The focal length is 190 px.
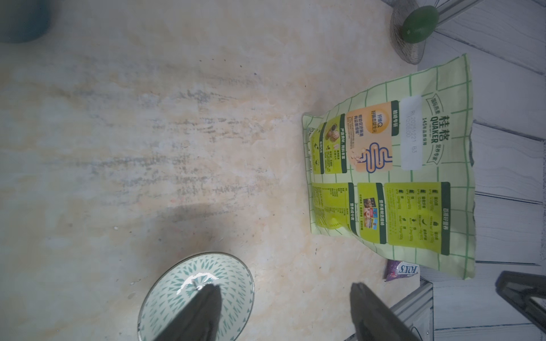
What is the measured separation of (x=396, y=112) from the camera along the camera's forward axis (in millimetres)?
205

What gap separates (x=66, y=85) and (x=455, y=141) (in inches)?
14.93

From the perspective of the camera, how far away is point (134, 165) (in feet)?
0.729

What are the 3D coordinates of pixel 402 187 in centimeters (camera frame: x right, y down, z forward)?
(13.6, 0.7, 21.1)

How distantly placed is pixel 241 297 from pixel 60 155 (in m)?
0.243

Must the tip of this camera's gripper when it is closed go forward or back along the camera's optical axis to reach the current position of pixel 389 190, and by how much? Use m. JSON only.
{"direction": "forward", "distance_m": 0.125}

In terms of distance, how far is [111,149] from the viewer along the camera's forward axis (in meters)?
0.211

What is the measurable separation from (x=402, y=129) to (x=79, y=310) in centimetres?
38.8

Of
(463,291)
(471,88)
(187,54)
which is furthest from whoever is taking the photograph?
(463,291)

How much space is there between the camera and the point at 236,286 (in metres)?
0.252

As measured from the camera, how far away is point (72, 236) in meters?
0.198

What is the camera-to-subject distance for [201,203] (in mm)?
259

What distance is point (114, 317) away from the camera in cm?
21.6

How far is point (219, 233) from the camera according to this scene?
272 mm

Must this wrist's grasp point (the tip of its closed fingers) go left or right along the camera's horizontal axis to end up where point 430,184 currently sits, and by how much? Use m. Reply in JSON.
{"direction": "right", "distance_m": 0.152}

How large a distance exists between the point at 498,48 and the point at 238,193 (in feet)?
2.138

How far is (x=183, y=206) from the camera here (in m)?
0.248

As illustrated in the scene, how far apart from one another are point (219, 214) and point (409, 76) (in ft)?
0.895

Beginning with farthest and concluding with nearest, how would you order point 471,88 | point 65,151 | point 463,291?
point 463,291 → point 65,151 → point 471,88

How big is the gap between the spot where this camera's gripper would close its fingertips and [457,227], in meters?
0.190

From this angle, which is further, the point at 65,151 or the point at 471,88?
the point at 65,151

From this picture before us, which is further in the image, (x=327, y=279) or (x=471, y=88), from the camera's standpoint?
(x=327, y=279)

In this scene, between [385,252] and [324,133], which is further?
[324,133]

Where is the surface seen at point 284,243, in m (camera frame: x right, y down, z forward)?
(0.010, 0.101, 0.325)

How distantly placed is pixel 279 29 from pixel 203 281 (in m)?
0.375

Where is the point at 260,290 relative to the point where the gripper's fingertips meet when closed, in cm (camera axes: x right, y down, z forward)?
(-3.0, 11.3, 21.0)

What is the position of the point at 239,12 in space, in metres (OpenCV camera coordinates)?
(-0.058, -0.229, 0.277)
